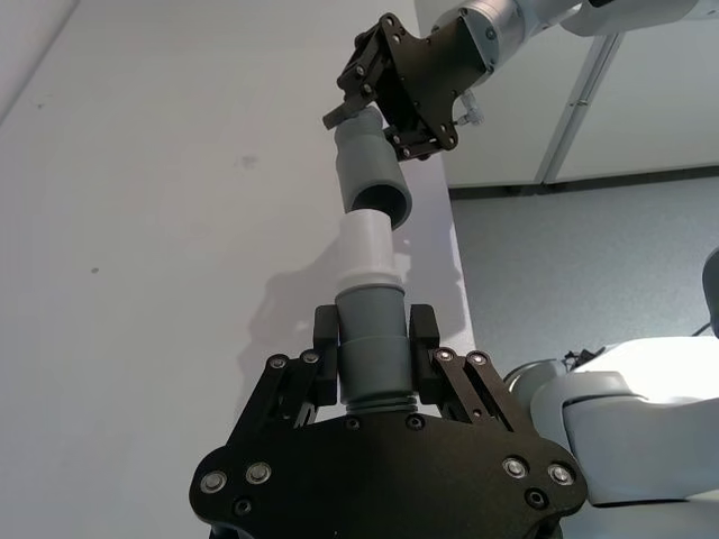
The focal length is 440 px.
The direct distance between the surface at (103, 265) and the surface at (89, 202) works out to 7 centimeters.
Seen from the camera, the surface at (187, 442) lies at a depth of 28 centimeters.
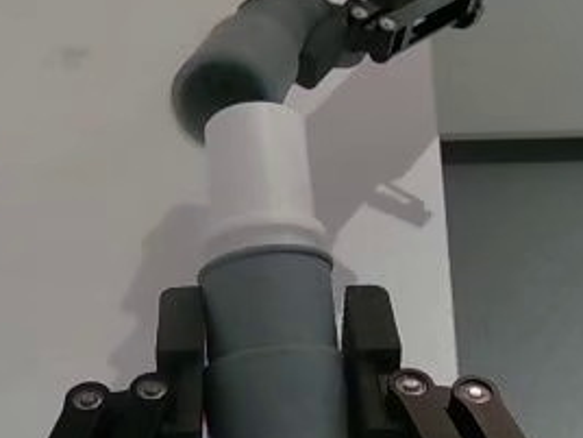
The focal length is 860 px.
The direct distance between the surface at (501, 138) and the surface at (462, 212) works out to 18 centimeters.
Seen from the camera, the surface at (18, 166) lies at a depth of 40 centimeters.
